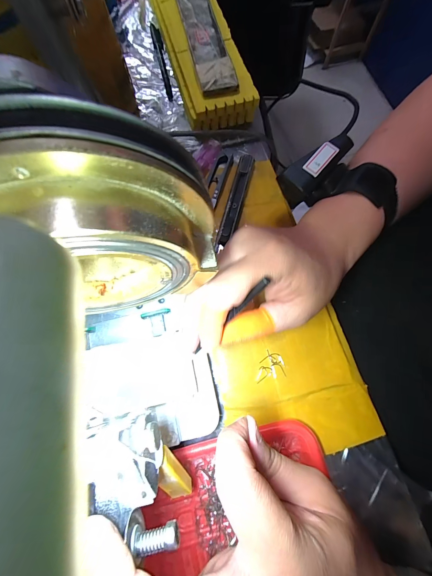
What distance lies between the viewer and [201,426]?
0.715 feet

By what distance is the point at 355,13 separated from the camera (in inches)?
46.30

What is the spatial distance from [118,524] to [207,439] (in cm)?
12.6

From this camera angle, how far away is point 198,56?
316 millimetres

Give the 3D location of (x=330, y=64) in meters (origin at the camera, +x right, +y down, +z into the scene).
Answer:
(0.582, -1.143, 1.323)

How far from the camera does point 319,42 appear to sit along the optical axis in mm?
1240

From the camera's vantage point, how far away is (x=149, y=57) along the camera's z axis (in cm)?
39.0

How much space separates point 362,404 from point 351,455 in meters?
0.044

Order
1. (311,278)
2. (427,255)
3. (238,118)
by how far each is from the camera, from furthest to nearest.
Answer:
1. (238,118)
2. (427,255)
3. (311,278)

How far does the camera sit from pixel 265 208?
11.81 inches

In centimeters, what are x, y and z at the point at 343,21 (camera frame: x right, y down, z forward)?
(58.4, -122.3, 118.8)

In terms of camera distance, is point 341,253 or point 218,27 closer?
point 341,253

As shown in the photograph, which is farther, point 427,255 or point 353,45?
point 353,45

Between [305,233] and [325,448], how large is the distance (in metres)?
0.189

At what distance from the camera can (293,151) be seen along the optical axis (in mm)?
1154

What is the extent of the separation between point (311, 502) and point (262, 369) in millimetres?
112

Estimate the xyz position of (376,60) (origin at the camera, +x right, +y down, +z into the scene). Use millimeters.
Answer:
(836, -1186, 1352)

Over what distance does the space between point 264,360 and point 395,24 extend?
187.8cm

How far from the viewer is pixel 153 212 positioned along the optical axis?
97 millimetres

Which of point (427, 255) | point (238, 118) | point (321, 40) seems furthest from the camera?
point (321, 40)

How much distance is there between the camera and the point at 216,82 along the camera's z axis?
301mm

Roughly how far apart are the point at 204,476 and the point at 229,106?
0.385 metres

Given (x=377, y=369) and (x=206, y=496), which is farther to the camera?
(x=377, y=369)
